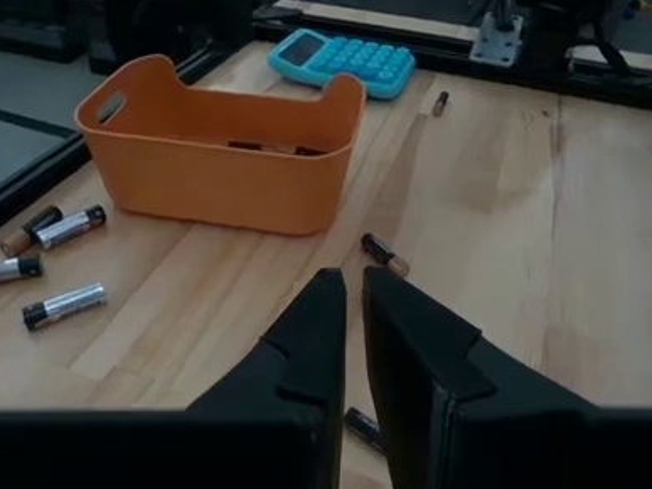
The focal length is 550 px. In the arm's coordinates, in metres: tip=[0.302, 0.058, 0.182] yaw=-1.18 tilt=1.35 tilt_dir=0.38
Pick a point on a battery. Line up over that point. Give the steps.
Battery: at (44, 312)
Spot straight below the gripper: below the picture
Error right in the picture ~ -0.154 m
Error up in the picture ~ 0.157 m
Picture right, in the arm's axes = (cos(yaw), sin(yaw)) = (cos(-1.18), sin(-1.18)) = (0.381, -0.925)
Picture up, in the arm's axes = (-sin(yaw), cos(yaw)) = (0.925, 0.381)
Move = error right * picture right + error up * picture up = -0.154 * (0.381, -0.925) + 0.157 * (0.925, 0.381) = (0.087, 0.202) m
Goal = tip + move = (0.302, 0.058) + (0.087, 0.202) = (0.389, 0.260) m
Length of the move = sqrt(0.087**2 + 0.202**2) = 0.220 m
Lined up already (within 0.02 m)? 0.220 >= 0.02, so no
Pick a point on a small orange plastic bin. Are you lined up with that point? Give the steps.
Small orange plastic bin: at (176, 171)
Spot straight below the gripper: below the picture
Error right in the picture ~ -0.088 m
Error up in the picture ~ 0.248 m
Picture right, in the arm's axes = (cos(yaw), sin(yaw)) = (cos(-1.18), sin(-1.18)) = (0.381, -0.925)
Picture up, in the arm's axes = (-sin(yaw), cos(yaw)) = (0.925, 0.381)
Move = error right * picture right + error up * picture up = -0.088 * (0.381, -0.925) + 0.248 * (0.925, 0.381) = (0.196, 0.176) m
Goal = tip + move = (0.302, 0.058) + (0.196, 0.176) = (0.498, 0.234) m
Length of the move = sqrt(0.196**2 + 0.176**2) = 0.263 m
Lined up (within 0.02 m)? 0.263 >= 0.02, so no
